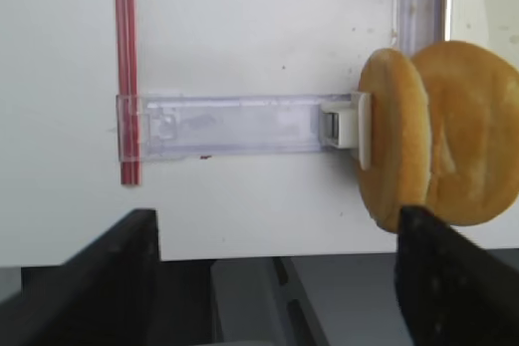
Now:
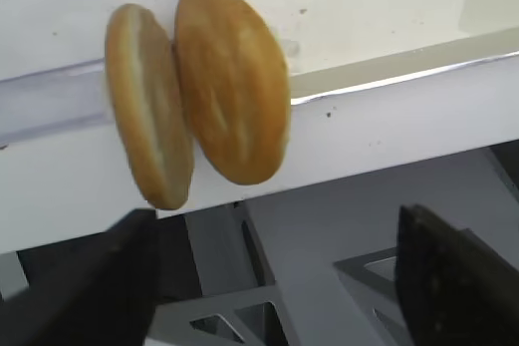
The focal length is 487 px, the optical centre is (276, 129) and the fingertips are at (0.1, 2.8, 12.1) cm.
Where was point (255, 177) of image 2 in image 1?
[476, 218]
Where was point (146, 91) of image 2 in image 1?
[429, 116]
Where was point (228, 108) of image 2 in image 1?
[467, 149]
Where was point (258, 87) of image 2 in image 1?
out of view
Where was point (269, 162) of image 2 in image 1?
[503, 204]
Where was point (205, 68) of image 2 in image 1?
[441, 112]
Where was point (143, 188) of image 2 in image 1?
[390, 206]
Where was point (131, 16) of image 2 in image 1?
[405, 56]
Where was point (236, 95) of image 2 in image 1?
[484, 137]
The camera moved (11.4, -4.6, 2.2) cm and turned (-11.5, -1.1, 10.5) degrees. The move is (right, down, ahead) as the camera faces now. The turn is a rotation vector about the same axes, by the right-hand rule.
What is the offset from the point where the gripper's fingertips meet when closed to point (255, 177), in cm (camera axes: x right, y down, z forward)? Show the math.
Match in image 1: (476, 218)
Lens distortion: small
Corrected for the turn = (476, 218) rotated by (11.5, 1.1, -10.5) degrees = (489, 82)
Parallax in x = 489 − 255 = 234 px
Pixels from centre = 489 − 276 = 213 px
Depth = (focal length × move right − pixels from centre × move ahead) ÷ parallax = (487 × 11.4 − 213 × 2.2) ÷ 234 = (5551.8 − 468.6) ÷ 234 = 5083.2 ÷ 234 = 21.7 cm
Right of the camera = (x − centre x) × depth ÷ focal length = (255 − 276) × 21.7 ÷ 487 = -0.9 cm
Down from the camera = (y − centre y) × depth ÷ focal length = (177 − 129) × 21.7 ÷ 487 = 2.1 cm
Offset = (right, down, depth) − fingertips = (-0.9, 2.1, 21.7) − (0.1, 2.8, 12.1) = (-1.0, -0.7, 9.6) cm
Between the fingers? no
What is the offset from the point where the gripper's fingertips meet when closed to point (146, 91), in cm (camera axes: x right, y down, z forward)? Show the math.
Match in image 1: (429, 116)
Lens distortion: small
Corrected for the turn = (429, 116) rotated by (11.5, 1.1, -10.5) degrees = (430, -14)
Parallax in x = 430 − 146 = 284 px
Pixels from centre = 430 − 276 = 154 px
Depth = (focal length × move right − pixels from centre × move ahead) ÷ parallax = (487 × 11.4 − 154 × 2.2) ÷ 284 = (5551.8 − 338.8) ÷ 284 = 5213 ÷ 284 = 18.4 cm
Right of the camera = (x − centre x) × depth ÷ focal length = (146 − 276) × 18.4 ÷ 487 = -4.9 cm
Down from the camera = (y − centre y) × depth ÷ focal length = (91 − 129) × 18.4 ÷ 487 = -1.4 cm
Offset = (right, down, depth) − fingertips = (-4.9, -1.4, 18.4) − (0.1, 2.8, 12.1) = (-5.0, -4.2, 6.3) cm
Between the fingers? no
